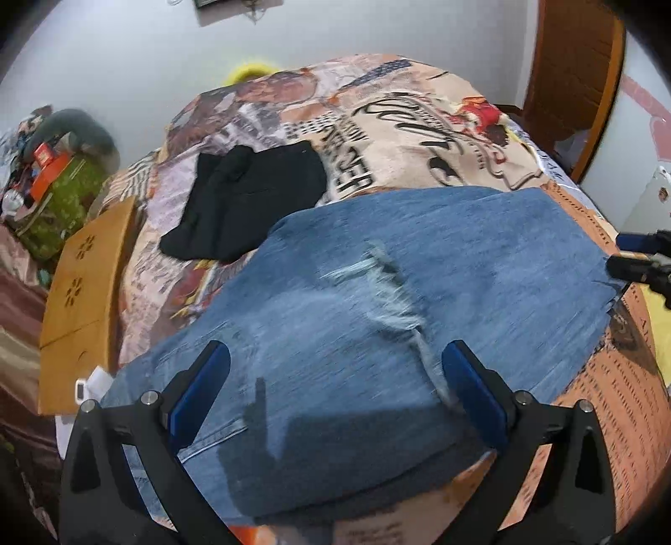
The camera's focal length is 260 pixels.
The camera depth at the spot at pixel (229, 390) is 15.9 cm.
The camera depth at the spot at pixel (351, 470) is 10.3 cm.
The camera depth at the spot at pixel (457, 468) is 9.2 cm.
The camera depth at the spot at pixel (461, 135) is 32.5 cm.
